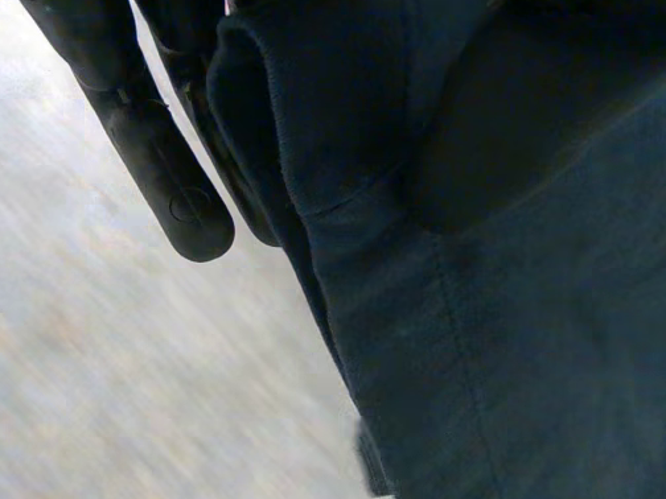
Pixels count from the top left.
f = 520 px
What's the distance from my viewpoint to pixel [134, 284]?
57.2 centimeters.

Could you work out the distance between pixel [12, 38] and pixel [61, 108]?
10.3 centimeters.

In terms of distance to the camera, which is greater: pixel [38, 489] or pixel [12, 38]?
Pixel [12, 38].

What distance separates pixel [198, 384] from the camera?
56.1 centimeters.

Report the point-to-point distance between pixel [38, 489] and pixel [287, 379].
26.5 centimeters.

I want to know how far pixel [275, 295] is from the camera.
60.1 centimeters.

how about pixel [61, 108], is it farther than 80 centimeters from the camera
No.

